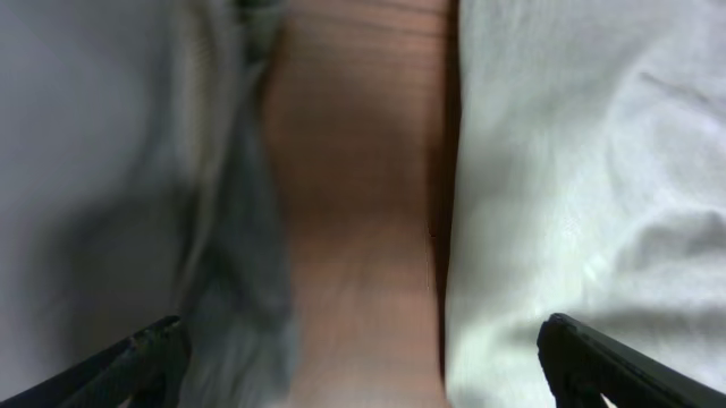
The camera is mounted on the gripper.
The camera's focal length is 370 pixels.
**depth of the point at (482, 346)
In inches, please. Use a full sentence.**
The depth at the point at (482, 346) is 6.6 inches.

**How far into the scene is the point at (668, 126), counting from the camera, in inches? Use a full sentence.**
The camera sees the point at (668, 126) at a depth of 8.1 inches.

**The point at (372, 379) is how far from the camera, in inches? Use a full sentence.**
The camera is separated from the point at (372, 379) by 6.2 inches.

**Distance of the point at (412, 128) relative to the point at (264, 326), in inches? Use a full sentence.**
The 3D distance between the point at (264, 326) and the point at (412, 128) comes to 4.4 inches.

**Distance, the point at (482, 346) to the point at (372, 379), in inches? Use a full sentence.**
The 3D distance between the point at (482, 346) and the point at (372, 379) comes to 2.1 inches.

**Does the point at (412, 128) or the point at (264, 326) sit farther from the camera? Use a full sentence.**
Ranking the point at (412, 128) and the point at (264, 326) by depth, the farther comes out as the point at (412, 128).

